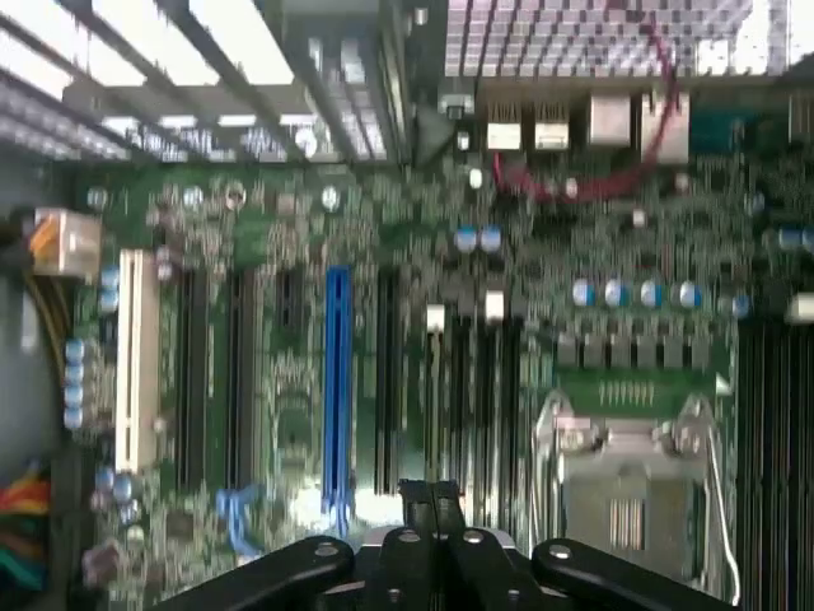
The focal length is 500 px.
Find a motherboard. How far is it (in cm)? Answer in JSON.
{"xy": [307, 337], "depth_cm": 20.7}
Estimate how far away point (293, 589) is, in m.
0.088
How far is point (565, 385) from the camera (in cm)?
20.1
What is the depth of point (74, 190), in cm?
21.2
